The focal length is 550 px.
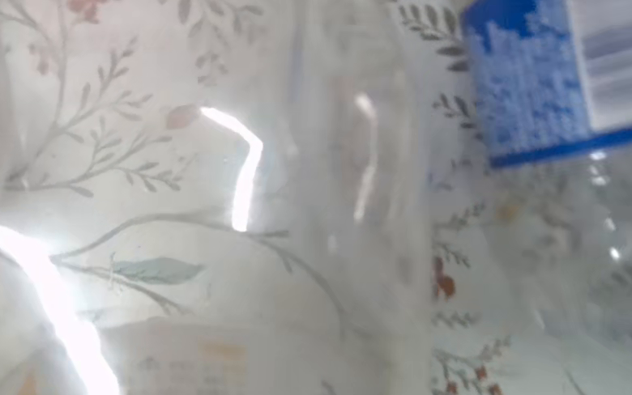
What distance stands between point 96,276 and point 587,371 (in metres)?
0.157

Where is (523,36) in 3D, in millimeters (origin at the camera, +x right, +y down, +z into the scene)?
(46, -35, 143)

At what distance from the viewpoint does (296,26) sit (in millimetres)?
175

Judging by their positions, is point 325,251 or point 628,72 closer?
point 628,72

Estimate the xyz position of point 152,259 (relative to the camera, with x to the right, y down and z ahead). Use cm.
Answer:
(-5.1, 1.8, 16.1)

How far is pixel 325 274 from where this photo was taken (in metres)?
0.176

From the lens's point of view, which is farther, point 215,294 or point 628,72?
point 215,294

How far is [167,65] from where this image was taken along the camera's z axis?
6.51 inches

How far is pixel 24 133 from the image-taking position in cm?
15.6

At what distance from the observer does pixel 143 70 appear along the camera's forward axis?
16.4 centimetres

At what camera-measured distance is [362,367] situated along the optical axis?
178mm

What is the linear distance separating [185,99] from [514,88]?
0.090 m

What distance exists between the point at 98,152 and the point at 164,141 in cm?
2.1

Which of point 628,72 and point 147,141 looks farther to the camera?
point 147,141

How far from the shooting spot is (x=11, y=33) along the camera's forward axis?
15.6cm

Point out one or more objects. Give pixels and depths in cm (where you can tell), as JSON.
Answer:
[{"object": "wide-necked clear bottle", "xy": [185, 244]}, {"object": "blue-labelled bottle", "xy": [615, 41], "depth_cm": 13.4}]

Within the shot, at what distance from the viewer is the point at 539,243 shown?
0.629 feet
